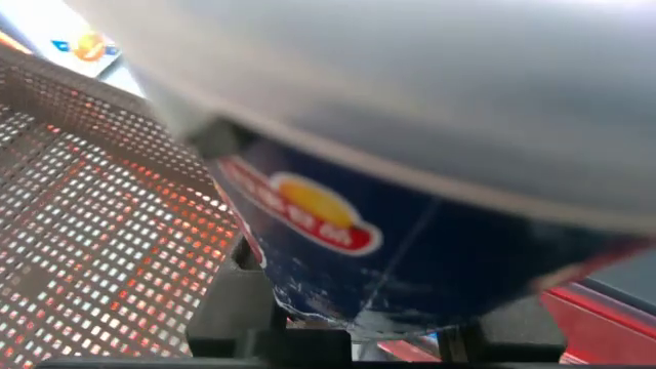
**what is distance of point (140,317) to the camera
[millimeters] Leave out the unit.**
287

**what is distance of point (183,272) to the camera
[millimeters] Leave out the unit.**
302

**what is distance of point (190,290) to the camera
[millimeters] Leave out the unit.**
295

**what is distance of point (106,156) to the camera
[millimeters] Leave out the unit.**
361

**what is distance of point (76,321) to the camera
[millimeters] Leave out the unit.**
283

**what is distance of point (104,218) to the camera
[millimeters] Leave out the unit.**
327

**Is point (151,308) in excess of 550 millimetres from the lens? Yes or no?**
No

